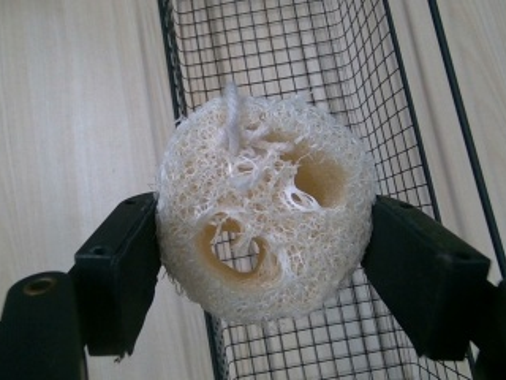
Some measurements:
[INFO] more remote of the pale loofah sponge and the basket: the basket
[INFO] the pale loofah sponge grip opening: 2 in
